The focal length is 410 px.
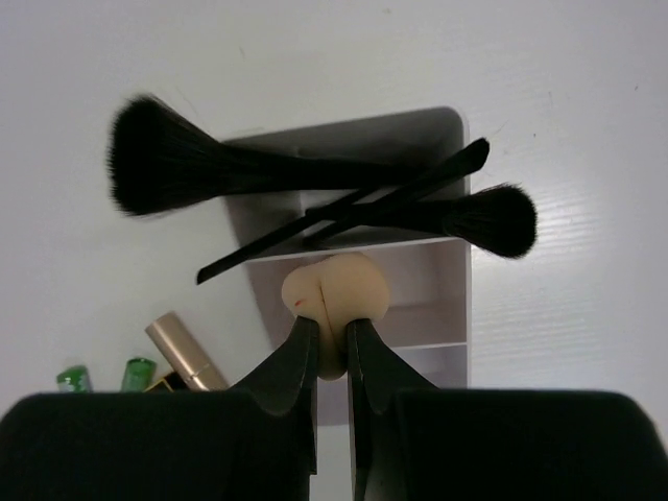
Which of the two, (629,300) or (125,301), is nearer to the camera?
(629,300)

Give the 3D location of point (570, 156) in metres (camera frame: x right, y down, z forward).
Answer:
(0.146, -0.064, 0.260)

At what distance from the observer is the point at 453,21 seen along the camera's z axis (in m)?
0.26

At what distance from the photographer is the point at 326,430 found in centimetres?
29.5

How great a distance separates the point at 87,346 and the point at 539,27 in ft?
1.28

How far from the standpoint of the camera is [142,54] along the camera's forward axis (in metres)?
0.29

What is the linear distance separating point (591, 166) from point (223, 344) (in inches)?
10.89

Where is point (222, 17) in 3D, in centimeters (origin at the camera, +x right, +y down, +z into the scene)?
(-8.2, -16.5, 28.1)

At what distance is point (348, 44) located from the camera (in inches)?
10.70

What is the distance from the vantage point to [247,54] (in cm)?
28.0

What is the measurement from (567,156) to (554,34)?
76 mm

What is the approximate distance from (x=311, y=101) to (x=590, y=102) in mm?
178

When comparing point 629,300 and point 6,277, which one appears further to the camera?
point 6,277

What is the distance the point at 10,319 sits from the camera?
12.63 inches

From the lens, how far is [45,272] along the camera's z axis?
314 mm

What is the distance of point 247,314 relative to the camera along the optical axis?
0.29 m

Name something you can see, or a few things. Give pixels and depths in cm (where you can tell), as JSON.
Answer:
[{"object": "peach sponge", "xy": [336, 292], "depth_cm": 13.6}, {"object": "white three-compartment box", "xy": [444, 287]}]
